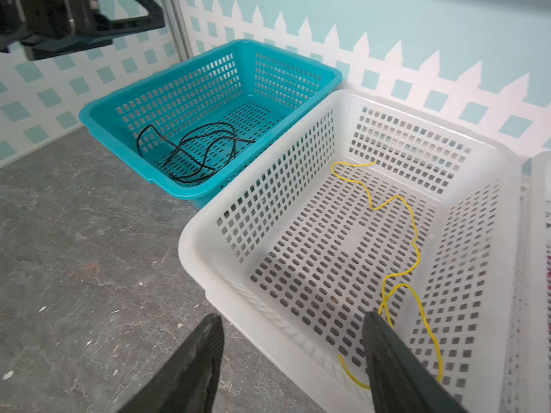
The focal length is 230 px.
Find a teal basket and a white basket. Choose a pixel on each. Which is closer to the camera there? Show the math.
Teal basket: at (249, 85), depth ≈ 53.8 cm
White basket: at (288, 250), depth ≈ 32.1 cm
Comparison: 32.1 < 53.8
Answer: white basket
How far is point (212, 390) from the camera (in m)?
0.081
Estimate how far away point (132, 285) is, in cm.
29.1
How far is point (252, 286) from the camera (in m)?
0.286
